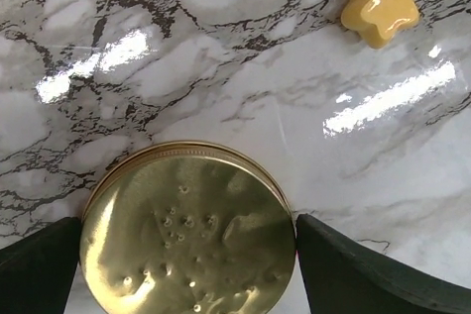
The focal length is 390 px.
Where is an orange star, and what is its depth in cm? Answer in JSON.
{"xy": [382, 8], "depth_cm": 11.7}
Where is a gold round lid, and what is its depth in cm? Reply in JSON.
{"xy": [187, 238], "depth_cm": 13.5}
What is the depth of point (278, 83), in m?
0.138
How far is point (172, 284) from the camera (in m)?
0.140
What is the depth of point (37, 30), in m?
0.129
